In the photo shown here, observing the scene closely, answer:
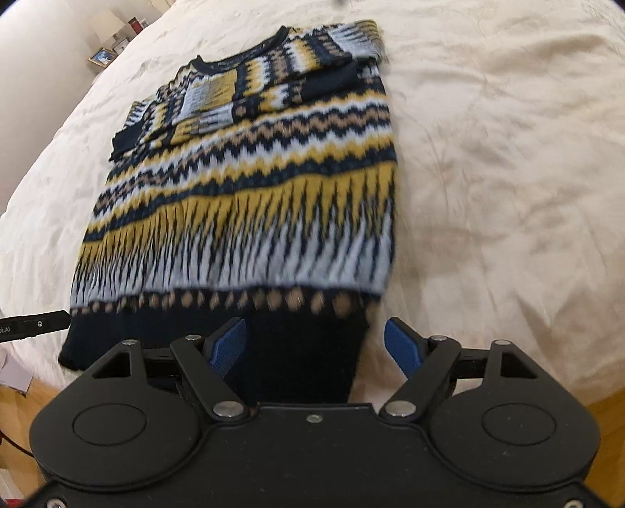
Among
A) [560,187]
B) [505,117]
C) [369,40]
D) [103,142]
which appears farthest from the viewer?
[103,142]

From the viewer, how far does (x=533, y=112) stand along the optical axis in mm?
196

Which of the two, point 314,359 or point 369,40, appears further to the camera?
point 369,40

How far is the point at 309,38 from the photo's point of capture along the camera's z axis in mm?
342

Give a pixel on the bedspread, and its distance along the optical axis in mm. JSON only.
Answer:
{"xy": [508, 156], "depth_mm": 193}

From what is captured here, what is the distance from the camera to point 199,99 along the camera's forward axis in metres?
0.347

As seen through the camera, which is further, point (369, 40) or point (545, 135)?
point (369, 40)

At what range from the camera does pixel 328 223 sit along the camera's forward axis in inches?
7.92

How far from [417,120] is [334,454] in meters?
0.262

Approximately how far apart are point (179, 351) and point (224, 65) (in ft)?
1.675

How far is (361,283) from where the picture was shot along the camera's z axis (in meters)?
0.177

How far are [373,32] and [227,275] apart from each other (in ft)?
1.236

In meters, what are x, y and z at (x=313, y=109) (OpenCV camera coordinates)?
(-0.005, -0.151, 0.261)

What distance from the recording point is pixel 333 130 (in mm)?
238

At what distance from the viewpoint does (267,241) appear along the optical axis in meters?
0.212

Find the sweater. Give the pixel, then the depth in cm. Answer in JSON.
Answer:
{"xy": [250, 195], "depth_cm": 24.3}

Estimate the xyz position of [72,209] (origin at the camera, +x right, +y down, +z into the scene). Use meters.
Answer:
(-0.443, -0.093, 0.378)

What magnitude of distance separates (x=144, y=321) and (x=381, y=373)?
0.683 feet

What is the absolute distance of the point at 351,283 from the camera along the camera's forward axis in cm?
17.9
